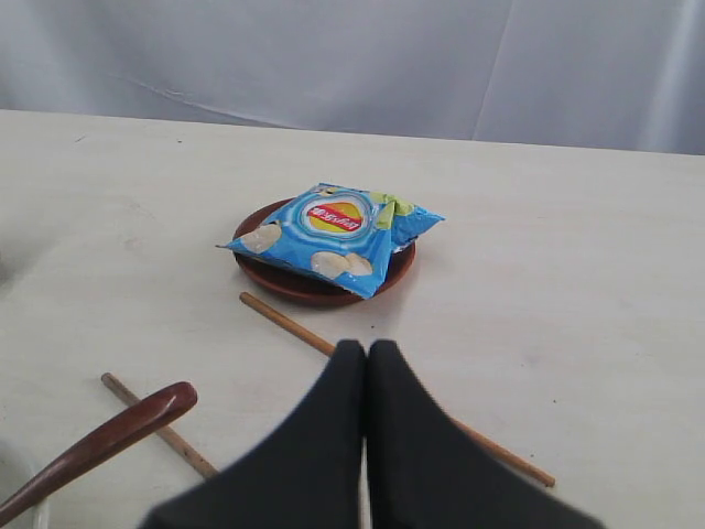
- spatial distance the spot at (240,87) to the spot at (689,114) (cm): 73
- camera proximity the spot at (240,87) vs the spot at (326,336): spot at (326,336)
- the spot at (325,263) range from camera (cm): 37
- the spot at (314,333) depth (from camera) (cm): 38
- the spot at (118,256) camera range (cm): 45
